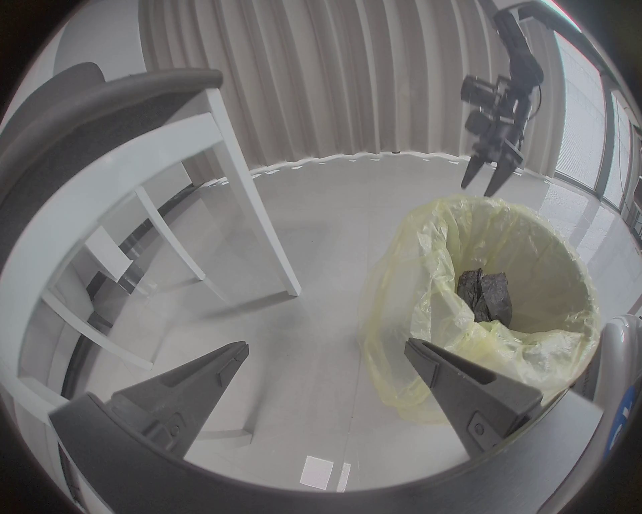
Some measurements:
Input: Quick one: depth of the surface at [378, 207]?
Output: approx. 473 mm
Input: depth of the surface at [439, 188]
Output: approx. 505 mm
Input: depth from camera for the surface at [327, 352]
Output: approx. 274 mm
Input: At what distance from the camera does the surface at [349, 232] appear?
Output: approx. 427 mm
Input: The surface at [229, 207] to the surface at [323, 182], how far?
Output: approx. 346 mm
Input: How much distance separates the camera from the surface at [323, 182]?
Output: approx. 578 mm
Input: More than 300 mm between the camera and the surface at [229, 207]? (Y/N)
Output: Y
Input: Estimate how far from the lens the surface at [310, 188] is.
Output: approx. 567 mm
